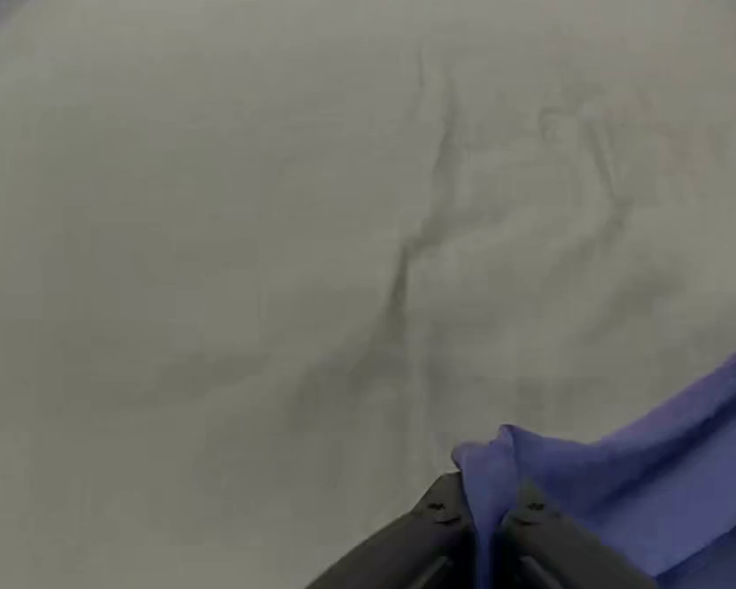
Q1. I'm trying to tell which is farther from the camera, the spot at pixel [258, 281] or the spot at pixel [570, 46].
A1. the spot at pixel [570, 46]

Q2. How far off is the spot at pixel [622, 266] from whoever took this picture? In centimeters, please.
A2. approximately 33.4 cm

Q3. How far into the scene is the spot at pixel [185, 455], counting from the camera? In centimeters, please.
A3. approximately 25.6 cm

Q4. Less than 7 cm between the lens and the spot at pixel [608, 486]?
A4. no

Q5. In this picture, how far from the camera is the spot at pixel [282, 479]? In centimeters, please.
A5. approximately 24.9 cm

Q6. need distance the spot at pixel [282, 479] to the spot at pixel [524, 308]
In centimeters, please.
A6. approximately 18.1 cm

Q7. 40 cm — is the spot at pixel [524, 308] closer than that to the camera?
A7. yes

